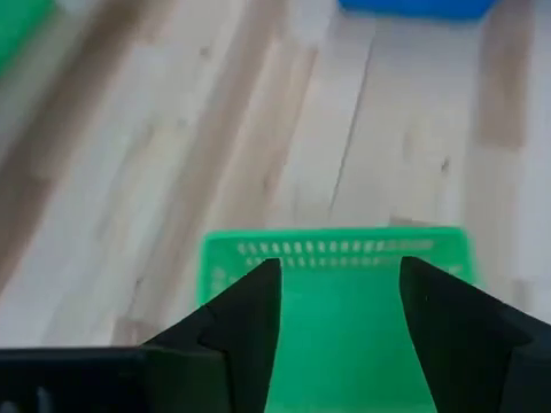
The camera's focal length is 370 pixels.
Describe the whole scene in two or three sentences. A green plastic basket sits on a wood-plank surface, seen from above between two black gripper fingers. Part of a blue object shows at the top edge, and part of another green object shows in the top left corner. The image is somewhat blurry.
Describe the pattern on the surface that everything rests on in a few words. Pale and brown wood-grain planks
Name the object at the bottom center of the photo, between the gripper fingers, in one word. Basket
What's the distance to the green basket at 335,310 from the camera position? (in centimetres) A rough figure will do. Return JSON. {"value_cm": 24}
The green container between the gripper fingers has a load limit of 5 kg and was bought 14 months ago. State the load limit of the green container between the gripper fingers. Its load limit is 5 kg.
